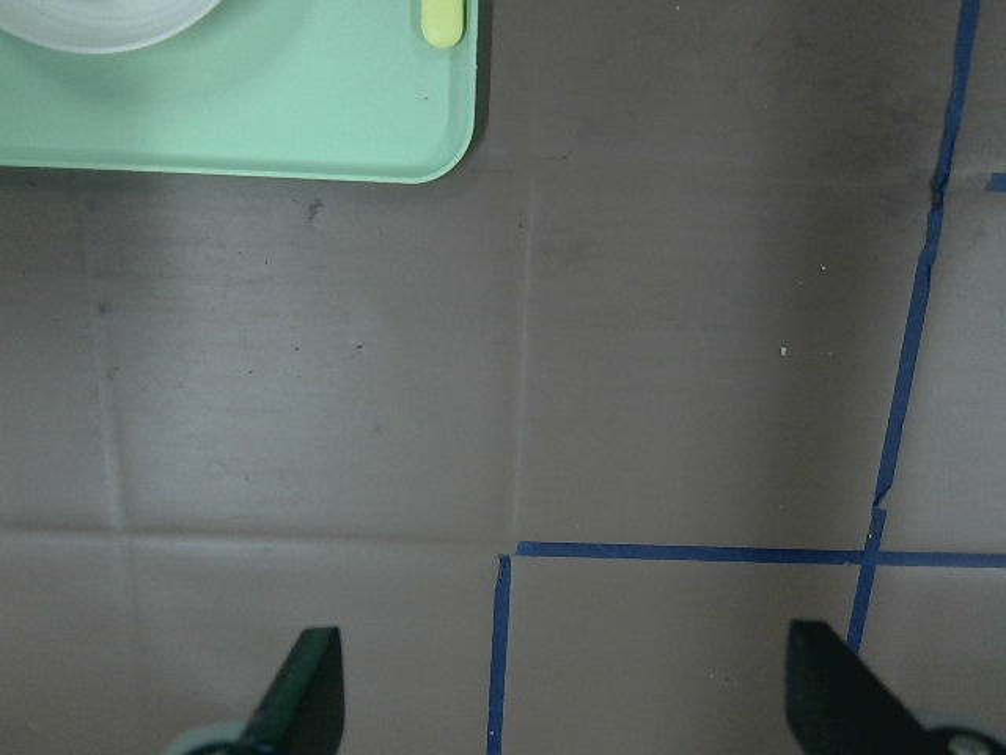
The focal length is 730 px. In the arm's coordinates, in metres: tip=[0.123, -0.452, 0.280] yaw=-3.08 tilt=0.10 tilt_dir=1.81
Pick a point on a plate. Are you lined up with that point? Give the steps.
Plate: at (60, 24)
Where the gripper would land: (521, 382)
Error right in the image ≈ -0.238 m
Error up in the image ≈ 0.203 m
Image right, in the arm's axes = (cos(yaw), sin(yaw)) = (cos(-3.08), sin(-3.08)) = (-0.998, -0.062)
Image up, in the arm's axes = (-sin(yaw), cos(yaw)) = (0.062, -0.998)
Move = error right × image right + error up × image up = -0.238 × (-0.998, -0.062) + 0.203 × (0.062, -0.998) = (0.250, -0.188) m
New position = tip + move = (0.123, -0.452) + (0.250, -0.188) = (0.373, -0.640) m
Distance to move = √(0.250² + (-0.188)²) = 0.313 m
Lined up (within 0.02 m)? 0.313 ≥ 0.02, so no
